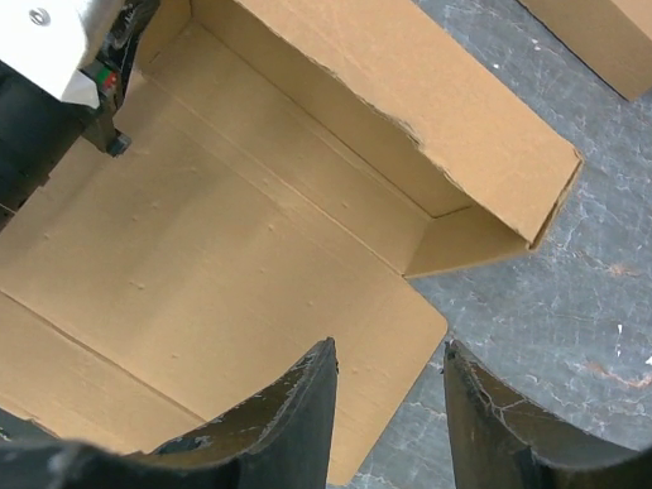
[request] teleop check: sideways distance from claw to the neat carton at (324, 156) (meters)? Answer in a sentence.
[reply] Centering the tool tip on the neat carton at (324, 156) calls for a sideways translation of 0.06 meters left.
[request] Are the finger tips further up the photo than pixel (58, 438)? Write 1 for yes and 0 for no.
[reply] 1.
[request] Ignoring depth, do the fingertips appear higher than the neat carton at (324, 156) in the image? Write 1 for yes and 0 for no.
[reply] 0.
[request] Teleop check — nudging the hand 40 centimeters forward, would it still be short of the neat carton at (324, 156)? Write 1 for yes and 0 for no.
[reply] 0
